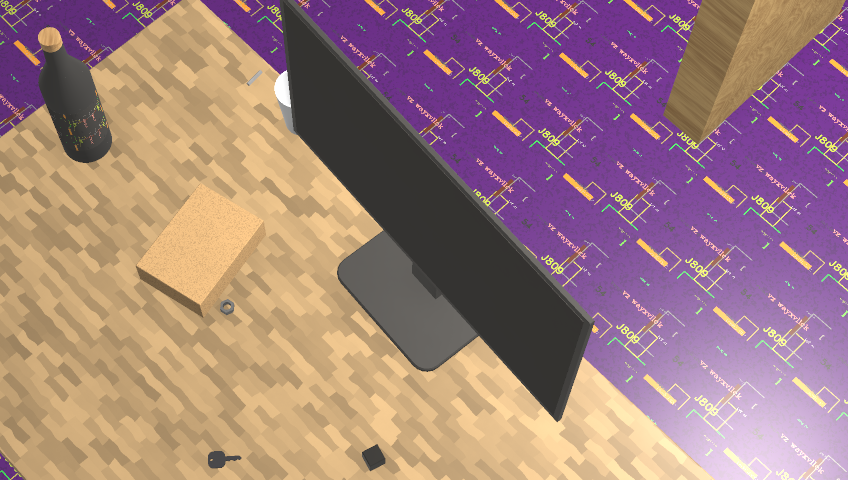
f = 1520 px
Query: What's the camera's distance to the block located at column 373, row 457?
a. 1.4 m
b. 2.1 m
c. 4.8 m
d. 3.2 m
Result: b. 2.1 m
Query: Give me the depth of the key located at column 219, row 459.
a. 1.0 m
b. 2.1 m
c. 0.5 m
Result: b. 2.1 m
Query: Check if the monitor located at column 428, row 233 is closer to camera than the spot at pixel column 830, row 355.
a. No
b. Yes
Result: b. Yes
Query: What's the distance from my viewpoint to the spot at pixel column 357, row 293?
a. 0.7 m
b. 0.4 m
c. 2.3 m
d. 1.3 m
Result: c. 2.3 m
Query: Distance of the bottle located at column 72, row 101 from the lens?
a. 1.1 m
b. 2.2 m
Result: b. 2.2 m
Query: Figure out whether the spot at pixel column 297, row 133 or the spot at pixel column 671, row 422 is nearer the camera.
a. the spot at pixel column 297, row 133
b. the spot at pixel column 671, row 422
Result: a. the spot at pixel column 297, row 133
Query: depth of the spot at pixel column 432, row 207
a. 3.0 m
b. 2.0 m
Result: b. 2.0 m
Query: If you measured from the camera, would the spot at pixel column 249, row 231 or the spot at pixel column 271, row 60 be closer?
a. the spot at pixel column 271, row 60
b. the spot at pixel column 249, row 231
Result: b. the spot at pixel column 249, row 231
